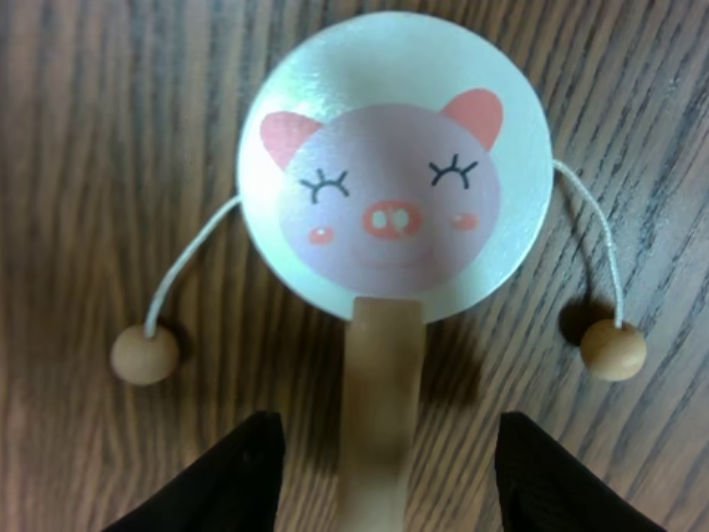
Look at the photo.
From the camera's point of view, which is nearer: the point at (260,229) or the point at (624,429)?
the point at (260,229)
So which is further, the point at (358,126) or the point at (343,451)?
the point at (343,451)
Is the point at (145,452) nearer the camera than the point at (11,89) is? Reply YES or NO.
NO
